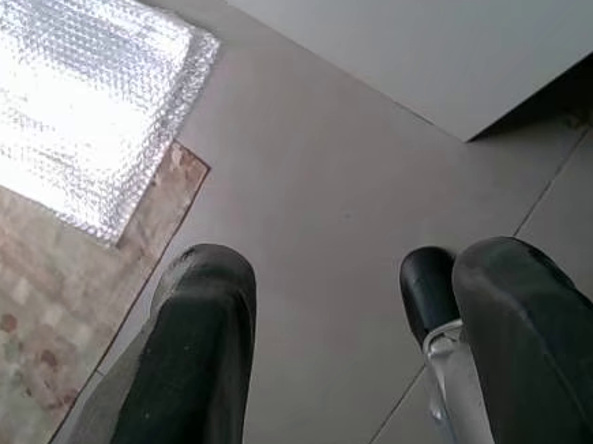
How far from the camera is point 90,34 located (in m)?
0.703

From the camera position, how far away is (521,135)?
62.8cm

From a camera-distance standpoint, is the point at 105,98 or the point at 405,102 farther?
the point at 105,98

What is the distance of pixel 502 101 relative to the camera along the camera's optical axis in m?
0.380

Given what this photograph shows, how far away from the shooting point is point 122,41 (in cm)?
69.7

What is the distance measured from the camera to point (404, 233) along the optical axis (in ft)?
2.161

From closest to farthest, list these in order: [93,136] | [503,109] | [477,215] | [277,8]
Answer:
[503,109] < [277,8] < [477,215] < [93,136]

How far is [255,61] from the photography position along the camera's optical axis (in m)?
0.676

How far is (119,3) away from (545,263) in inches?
27.37

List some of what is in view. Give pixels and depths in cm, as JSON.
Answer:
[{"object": "silver bubble-foil sheet", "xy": [64, 82], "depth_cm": 71.4}, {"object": "patterned mat", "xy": [2, 326], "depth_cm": 76.6}]

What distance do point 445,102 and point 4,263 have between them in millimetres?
608

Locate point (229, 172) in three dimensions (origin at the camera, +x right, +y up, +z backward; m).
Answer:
(-0.081, 0.061, -0.692)

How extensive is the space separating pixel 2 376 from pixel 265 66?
556mm

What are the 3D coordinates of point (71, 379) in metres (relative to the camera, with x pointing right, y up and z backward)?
(-0.304, -0.214, -0.754)

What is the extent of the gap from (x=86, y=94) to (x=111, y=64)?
4.9 centimetres

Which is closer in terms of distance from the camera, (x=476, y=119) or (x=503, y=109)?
(x=503, y=109)

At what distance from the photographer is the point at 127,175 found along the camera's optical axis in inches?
28.01

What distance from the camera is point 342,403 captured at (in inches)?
26.95
